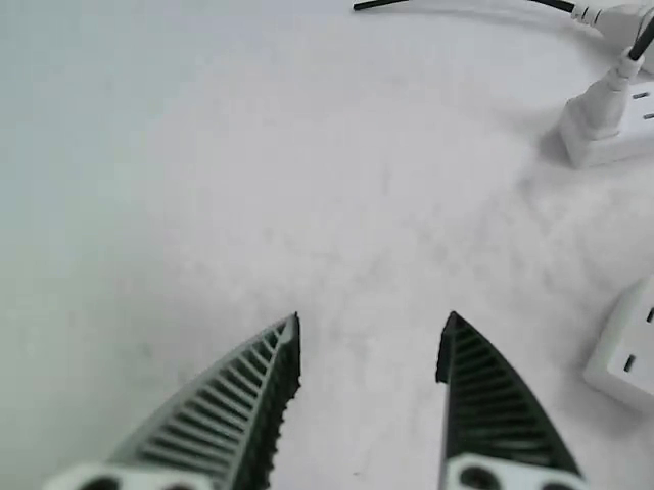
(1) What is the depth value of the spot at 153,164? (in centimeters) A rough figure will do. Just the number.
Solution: 28
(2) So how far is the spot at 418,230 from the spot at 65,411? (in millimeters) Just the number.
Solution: 200
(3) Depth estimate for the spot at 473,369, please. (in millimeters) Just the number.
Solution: 102
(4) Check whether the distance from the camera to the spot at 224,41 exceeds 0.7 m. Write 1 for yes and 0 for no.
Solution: 0
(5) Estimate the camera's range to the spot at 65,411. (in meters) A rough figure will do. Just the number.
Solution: 0.23
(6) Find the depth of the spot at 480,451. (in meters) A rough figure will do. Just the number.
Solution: 0.08
